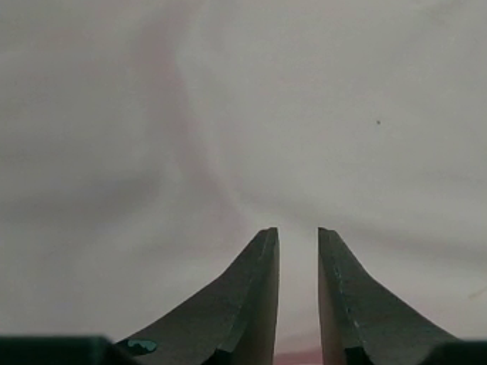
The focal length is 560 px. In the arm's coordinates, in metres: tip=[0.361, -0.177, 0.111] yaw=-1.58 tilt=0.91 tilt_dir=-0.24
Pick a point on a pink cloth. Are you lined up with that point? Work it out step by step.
Pink cloth: at (124, 60)
Going straight down, the gripper lands at: (235, 211)
Offset right in the image ≈ -0.047 m
Offset up in the image ≈ 0.065 m
Image right, in the arm's axes = (cos(yaw), sin(yaw)) = (cos(-1.58), sin(-1.58)) = (-0.009, -1.000)
Image up, in the arm's axes = (-sin(yaw), cos(yaw)) = (1.000, -0.009)
Move = offset right × image right + offset up × image up = -0.047 × (-0.009, -1.000) + 0.065 × (1.000, -0.009) = (0.065, 0.046) m
Goal = tip + move = (0.361, -0.177) + (0.065, 0.046) = (0.426, -0.131) m
Length of the move = √(0.065² + 0.046²) = 0.080 m
Lined up (within 0.02 m)? 0.080 ≥ 0.02, so no
